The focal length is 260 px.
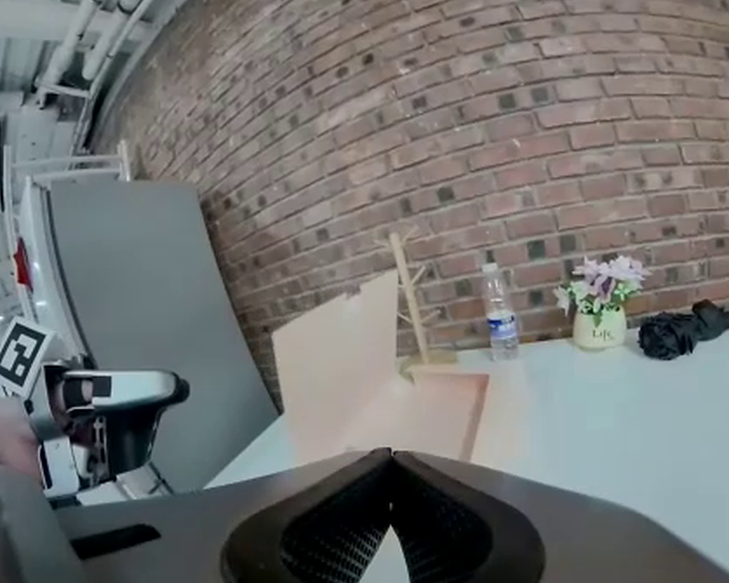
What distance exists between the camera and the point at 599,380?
0.359m

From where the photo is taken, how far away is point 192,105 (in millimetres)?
878

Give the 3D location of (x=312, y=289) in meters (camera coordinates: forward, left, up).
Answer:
(0.840, 0.168, 0.007)

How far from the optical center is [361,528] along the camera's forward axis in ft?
0.241

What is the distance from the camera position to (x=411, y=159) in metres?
0.623

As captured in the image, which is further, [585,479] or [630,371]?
[630,371]

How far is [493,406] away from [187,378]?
83.8 centimetres

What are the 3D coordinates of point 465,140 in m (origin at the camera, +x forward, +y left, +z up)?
(0.559, -0.232, 0.367)

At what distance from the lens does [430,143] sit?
0.594m

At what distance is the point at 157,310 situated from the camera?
674mm

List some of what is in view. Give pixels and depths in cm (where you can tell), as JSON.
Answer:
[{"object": "inner page", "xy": [434, 413], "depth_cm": 45.7}, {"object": "raised cover", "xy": [341, 347]}]

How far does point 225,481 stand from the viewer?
0.404m

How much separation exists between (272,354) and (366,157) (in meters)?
0.797

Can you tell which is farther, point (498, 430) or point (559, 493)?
point (498, 430)

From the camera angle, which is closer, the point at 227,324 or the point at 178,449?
the point at 178,449

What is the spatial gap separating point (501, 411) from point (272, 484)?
1.468 feet

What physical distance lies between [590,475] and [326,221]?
2.636 feet

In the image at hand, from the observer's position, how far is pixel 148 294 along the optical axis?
0.658m
